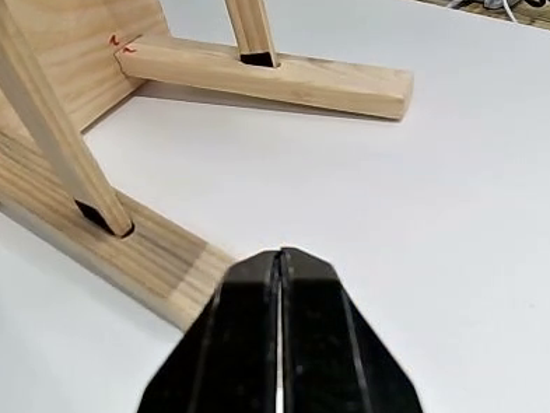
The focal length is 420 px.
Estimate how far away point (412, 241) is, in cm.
22.1
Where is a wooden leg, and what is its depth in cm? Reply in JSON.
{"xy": [10, 60], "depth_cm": 14.6}
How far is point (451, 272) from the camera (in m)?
0.206
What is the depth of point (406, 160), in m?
0.264
